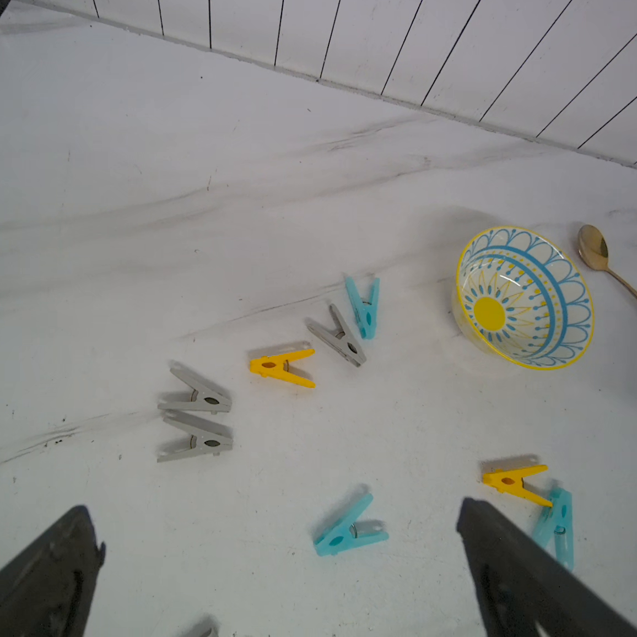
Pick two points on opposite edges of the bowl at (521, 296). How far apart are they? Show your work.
True size ~ 10.4 cm
Opposite edges: (501, 356), (549, 242)
Size in pixels = sqrt((549 - 501)**2 + (356 - 242)**2) = 124 px
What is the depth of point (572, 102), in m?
0.429
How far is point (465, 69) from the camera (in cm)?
41.8
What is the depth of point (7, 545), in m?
0.252
